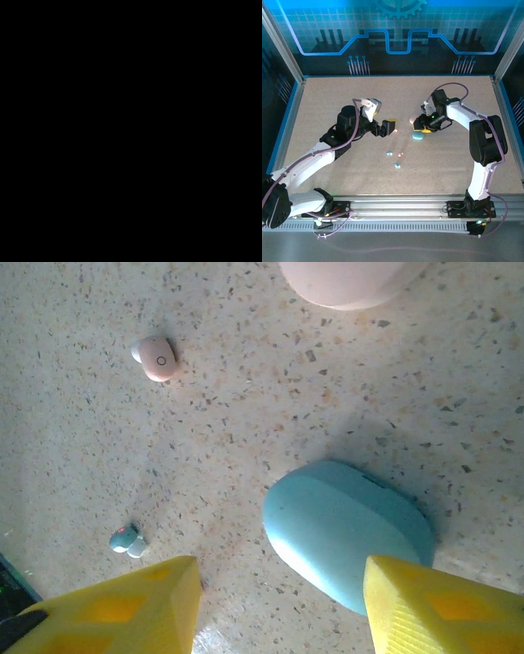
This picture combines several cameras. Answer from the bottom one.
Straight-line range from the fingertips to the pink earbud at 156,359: 11.4 centimetres.
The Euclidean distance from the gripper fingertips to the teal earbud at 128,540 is 16.9 centimetres.
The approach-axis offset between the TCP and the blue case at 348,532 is 2.2 centimetres.
